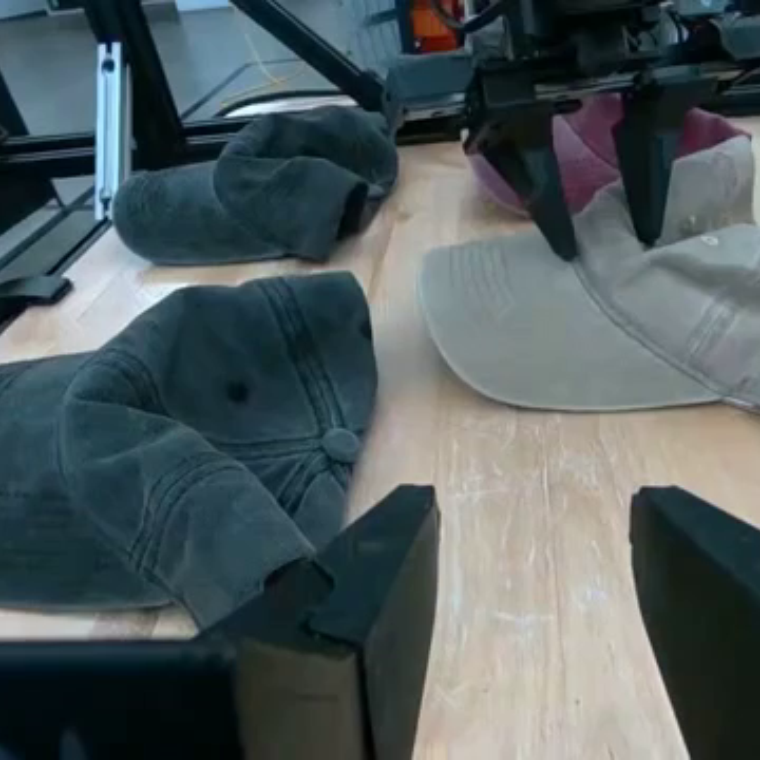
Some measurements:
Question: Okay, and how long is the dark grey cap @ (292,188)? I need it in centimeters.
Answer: Roughly 19.4 cm at its longest.

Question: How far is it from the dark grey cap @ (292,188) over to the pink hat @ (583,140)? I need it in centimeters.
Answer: Straight line: 19.5 cm.

